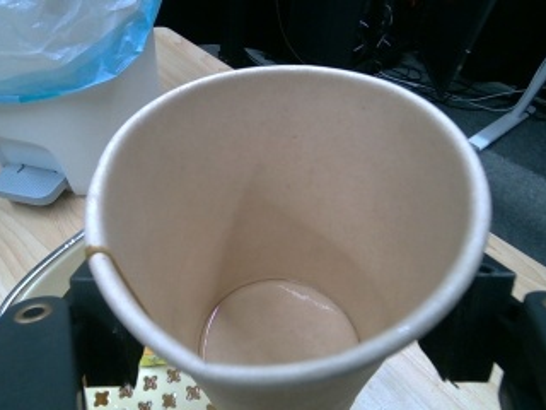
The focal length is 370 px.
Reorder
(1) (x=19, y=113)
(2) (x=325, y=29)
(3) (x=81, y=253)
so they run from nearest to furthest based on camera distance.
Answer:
(3) (x=81, y=253)
(1) (x=19, y=113)
(2) (x=325, y=29)

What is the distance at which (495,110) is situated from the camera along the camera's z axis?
1793 mm

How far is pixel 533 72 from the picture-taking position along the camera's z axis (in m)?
1.822

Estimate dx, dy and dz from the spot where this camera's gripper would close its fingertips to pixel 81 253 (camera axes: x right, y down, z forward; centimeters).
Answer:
(-9.9, 1.9, 7.3)

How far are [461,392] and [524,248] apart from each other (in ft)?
3.922

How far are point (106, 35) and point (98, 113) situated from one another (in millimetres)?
74

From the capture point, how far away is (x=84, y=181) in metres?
0.357

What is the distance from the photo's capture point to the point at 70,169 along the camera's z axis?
34.3cm

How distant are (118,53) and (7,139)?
0.149m

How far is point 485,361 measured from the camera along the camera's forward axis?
0.078m

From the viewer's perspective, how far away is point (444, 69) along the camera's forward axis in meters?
1.661

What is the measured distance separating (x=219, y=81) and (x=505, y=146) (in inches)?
72.76

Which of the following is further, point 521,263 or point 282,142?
point 521,263

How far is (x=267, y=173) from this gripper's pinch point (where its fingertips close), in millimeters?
18

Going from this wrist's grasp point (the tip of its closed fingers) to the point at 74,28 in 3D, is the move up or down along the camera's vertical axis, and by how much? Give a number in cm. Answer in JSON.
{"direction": "up", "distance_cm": 13.1}

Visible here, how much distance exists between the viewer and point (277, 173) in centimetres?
12.0

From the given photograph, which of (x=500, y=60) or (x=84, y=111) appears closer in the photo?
(x=84, y=111)

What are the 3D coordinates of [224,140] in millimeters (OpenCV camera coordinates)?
(-14, -18, 103)

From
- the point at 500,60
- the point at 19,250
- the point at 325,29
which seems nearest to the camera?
the point at 19,250

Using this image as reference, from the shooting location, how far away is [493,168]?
5.031 feet

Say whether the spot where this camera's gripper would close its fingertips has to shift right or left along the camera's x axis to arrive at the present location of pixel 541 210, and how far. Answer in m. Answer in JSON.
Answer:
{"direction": "right", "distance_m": 0.953}

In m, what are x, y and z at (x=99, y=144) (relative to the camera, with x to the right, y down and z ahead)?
(-0.163, -0.057, 0.336)

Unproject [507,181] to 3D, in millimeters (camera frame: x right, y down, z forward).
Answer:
(889, -88, 1483)

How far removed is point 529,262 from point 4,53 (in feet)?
1.556

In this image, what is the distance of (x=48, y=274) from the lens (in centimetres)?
17.5

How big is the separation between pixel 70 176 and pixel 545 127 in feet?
6.646

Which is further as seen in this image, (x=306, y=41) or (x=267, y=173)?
(x=306, y=41)
